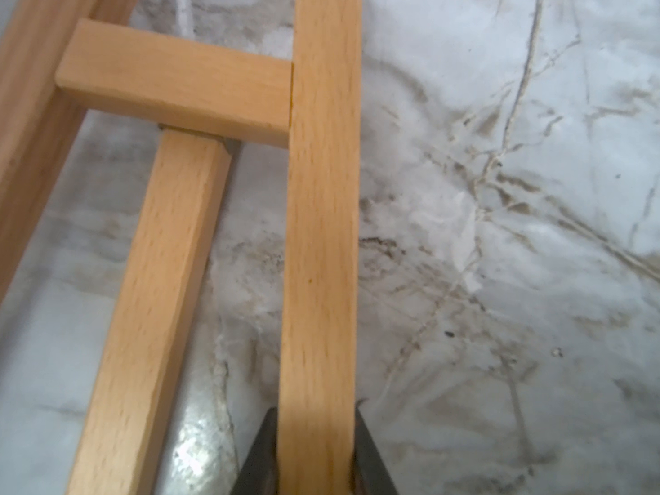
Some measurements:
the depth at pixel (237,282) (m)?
Approximately 0.102 m.

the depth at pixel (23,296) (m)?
Approximately 0.094 m.

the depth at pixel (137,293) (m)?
Approximately 0.083 m.

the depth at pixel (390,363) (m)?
Approximately 0.103 m.

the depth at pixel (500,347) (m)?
Approximately 0.108 m.

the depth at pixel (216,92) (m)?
Approximately 0.080 m.

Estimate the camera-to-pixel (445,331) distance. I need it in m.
Approximately 0.107 m.

